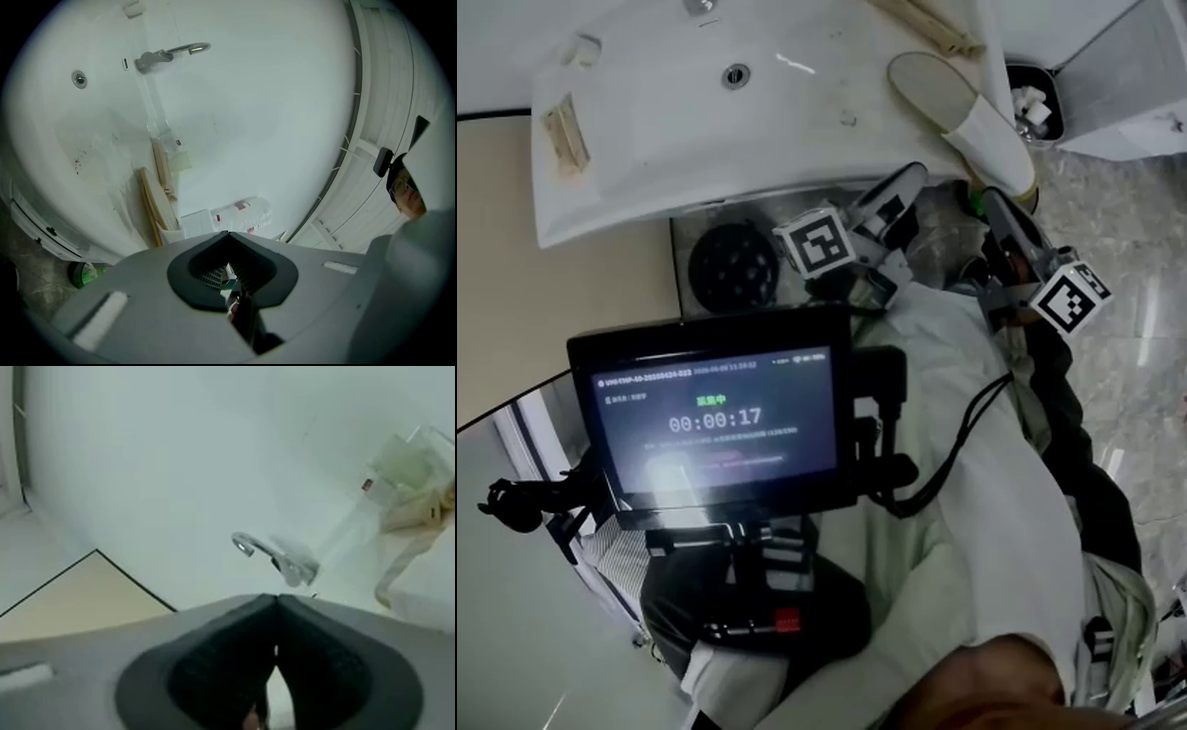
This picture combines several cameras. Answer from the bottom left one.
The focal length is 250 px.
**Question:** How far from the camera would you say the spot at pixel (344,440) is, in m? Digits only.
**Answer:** 0.499

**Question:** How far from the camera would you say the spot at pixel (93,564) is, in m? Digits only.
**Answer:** 1.538

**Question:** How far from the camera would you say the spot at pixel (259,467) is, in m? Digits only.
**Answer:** 0.665

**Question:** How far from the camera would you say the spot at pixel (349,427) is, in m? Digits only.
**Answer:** 0.475

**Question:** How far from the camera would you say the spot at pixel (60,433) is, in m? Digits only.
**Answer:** 1.173

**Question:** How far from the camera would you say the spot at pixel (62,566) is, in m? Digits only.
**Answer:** 1.531

